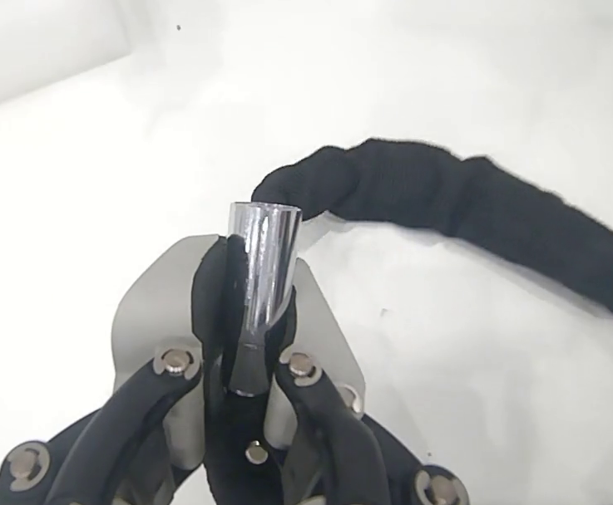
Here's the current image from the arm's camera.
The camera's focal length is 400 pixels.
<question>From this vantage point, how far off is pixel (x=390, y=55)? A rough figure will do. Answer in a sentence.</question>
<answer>In camera coordinates, pixel (x=390, y=55) has a depth of 0.22 m.</answer>
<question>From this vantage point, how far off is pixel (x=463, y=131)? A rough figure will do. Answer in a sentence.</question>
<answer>In camera coordinates, pixel (x=463, y=131) has a depth of 0.21 m.</answer>
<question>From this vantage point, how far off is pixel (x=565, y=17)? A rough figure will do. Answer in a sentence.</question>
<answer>In camera coordinates, pixel (x=565, y=17) has a depth of 0.24 m.</answer>
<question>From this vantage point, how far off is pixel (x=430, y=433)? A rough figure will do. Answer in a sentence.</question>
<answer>In camera coordinates, pixel (x=430, y=433) has a depth of 0.16 m.</answer>
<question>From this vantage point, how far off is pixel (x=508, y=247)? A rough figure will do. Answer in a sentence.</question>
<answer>In camera coordinates, pixel (x=508, y=247) has a depth of 0.18 m.</answer>
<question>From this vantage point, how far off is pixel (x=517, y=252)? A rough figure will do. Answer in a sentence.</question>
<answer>In camera coordinates, pixel (x=517, y=252) has a depth of 0.18 m.</answer>
